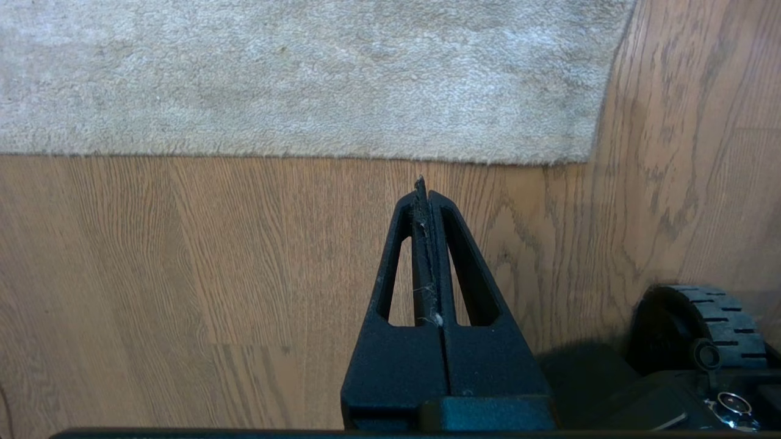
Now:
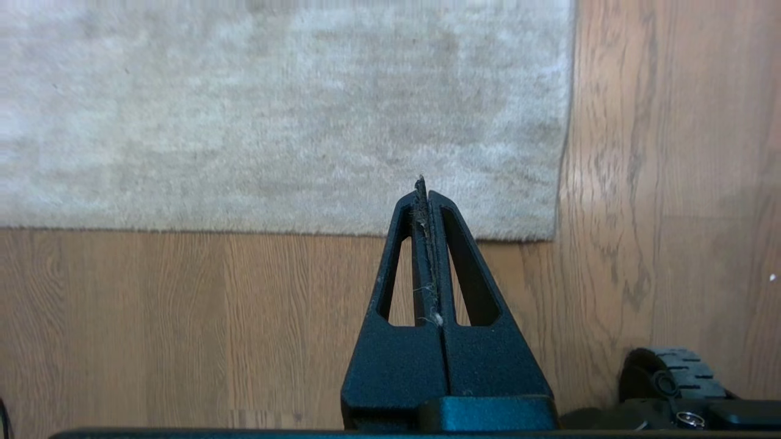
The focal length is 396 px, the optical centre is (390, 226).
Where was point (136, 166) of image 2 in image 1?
[20, 65]
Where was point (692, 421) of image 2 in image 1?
[736, 406]
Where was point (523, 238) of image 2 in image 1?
[551, 162]
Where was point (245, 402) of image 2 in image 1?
[228, 337]
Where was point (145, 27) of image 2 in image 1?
out of view
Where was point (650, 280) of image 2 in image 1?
[697, 208]
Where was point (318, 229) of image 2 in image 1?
[286, 151]
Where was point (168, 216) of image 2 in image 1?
[87, 136]
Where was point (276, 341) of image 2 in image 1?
[251, 277]
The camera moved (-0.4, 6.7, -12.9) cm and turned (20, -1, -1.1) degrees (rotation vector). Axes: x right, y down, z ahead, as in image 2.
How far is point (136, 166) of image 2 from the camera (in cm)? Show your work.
Same point in image 1: (20, 65)
Lens distortion: small
With the camera's turn undone = (20, 65) rotated by (-20, 1, 1.1) degrees = (61, 206)
Disparity in x = 61 - 136 = -75 px
Pixels from centre = 61 - 390 = -329 px
Depth = (focal length * move right - pixels from centre * move ahead) / disparity = (396 * (-0.4) - (-329) * (-12.9)) / (-75) = (-158.4 - 4244.1) / (-75) = -4402.5 / (-75) = 58.7 cm
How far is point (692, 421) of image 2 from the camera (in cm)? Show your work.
Same point in image 1: (736, 406)
Lens distortion: small
With the camera's turn undone = (736, 406) rotated by (-20, 1, 1.1) degrees = (843, 631)
Disparity in y = 631 - 421 = 210 px
Pixels from centre = 631 - 226 = 405 px
Depth = (focal length * move down - pixels from centre * move ahead) / disparity = (396 * 6.7 - 405 * (-12.9)) / 210 = (2653.2 - (-5224.5)) / 210 = 7877.7 / 210 = 37.5 cm
